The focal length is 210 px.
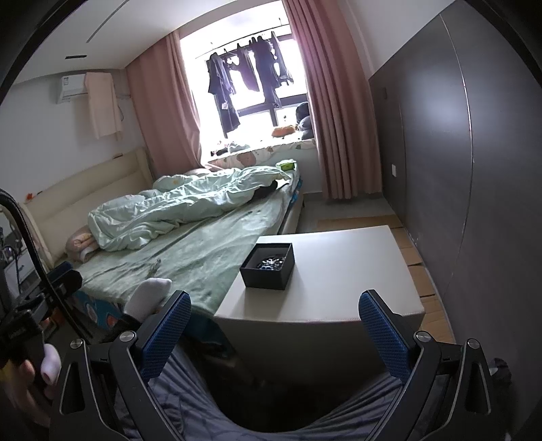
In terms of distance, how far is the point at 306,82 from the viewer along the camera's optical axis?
149.9cm

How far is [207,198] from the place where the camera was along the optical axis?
3.461ft

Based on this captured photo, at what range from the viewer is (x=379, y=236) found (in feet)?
1.830

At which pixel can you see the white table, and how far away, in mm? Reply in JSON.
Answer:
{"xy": [356, 268], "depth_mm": 473}

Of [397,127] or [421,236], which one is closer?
[421,236]

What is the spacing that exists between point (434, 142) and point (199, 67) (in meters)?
3.038

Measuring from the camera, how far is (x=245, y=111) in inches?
104.08

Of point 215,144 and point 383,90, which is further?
point 215,144

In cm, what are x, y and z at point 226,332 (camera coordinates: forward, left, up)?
(44.6, 11.3, -23.2)

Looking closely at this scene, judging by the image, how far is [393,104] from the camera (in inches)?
40.95

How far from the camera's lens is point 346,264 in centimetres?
49.9

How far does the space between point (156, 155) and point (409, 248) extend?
9.100ft

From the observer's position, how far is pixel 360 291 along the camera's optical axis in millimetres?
404

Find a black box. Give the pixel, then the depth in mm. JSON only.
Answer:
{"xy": [268, 268], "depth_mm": 481}

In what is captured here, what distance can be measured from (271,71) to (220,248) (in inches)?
90.32

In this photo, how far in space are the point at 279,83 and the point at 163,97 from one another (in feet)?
4.546

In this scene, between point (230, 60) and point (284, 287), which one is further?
point (230, 60)

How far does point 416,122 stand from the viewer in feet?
2.615

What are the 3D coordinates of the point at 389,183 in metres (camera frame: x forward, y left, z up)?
(1.580, -1.004, 0.434)
